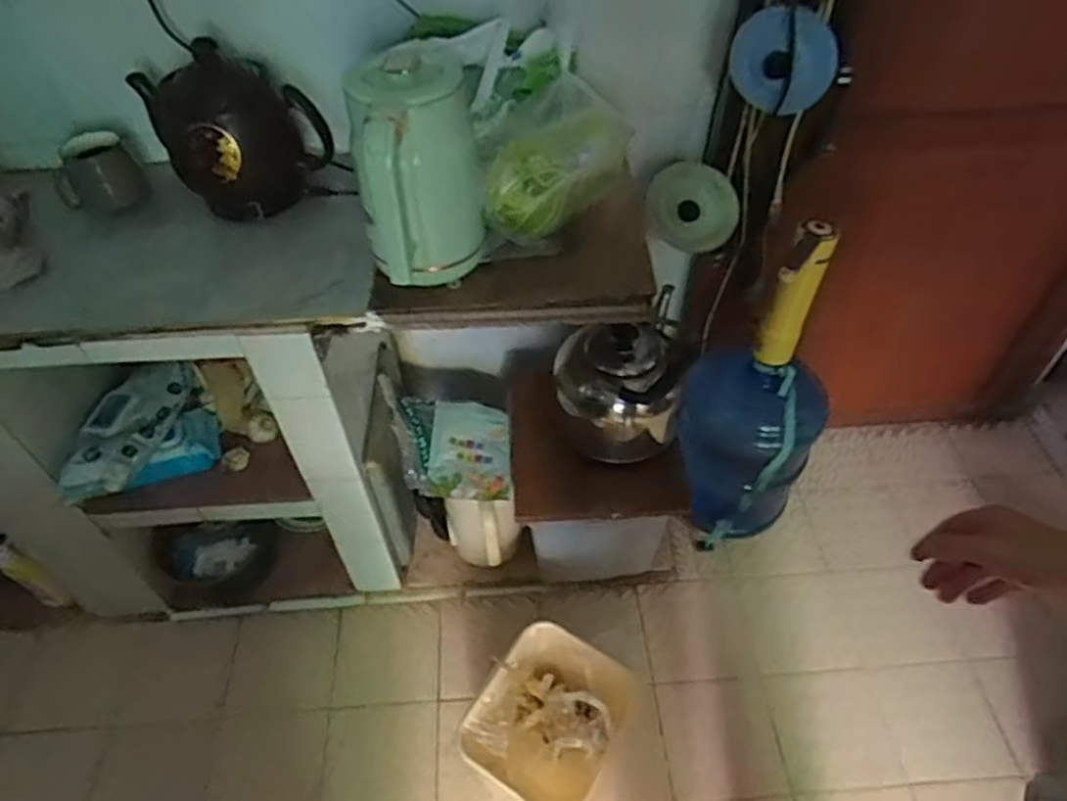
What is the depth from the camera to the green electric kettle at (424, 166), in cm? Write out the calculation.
Opposite edges: (399, 45), (433, 287)
True size across the line of sight ≈ 28.9 cm
Apparent size = sqrt((433 - 399)^2 + (287 - 45)^2) = 244 px
Focal length ≈ 700 px
Distance = focal length * true size / apparent size = 700 * 28.9 / 244 = 82.9 cm
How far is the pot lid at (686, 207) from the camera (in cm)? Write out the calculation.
Opposite edges: (645, 207), (739, 207)
True size across the line of sight ≈ 15.4 cm
Apparent size = 739 - 645 = 94 px
Distance = focal length * true size / apparent size = 700 * 15.4 / 94 = 114.7 cm
